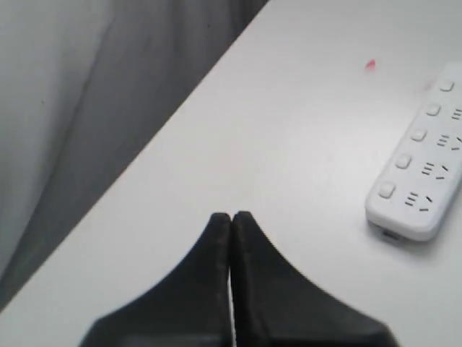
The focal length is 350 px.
(1) If we only count the gripper's forward direction, how far is the power strip at x=421, y=166 from the fingertips? No need to be exact. Say it as you would aloud.
Solution: two hundred sixty-nine millimetres
(2) Compared with the jaws, is the power strip at x=421, y=166 on the left or the right?
Solution: right
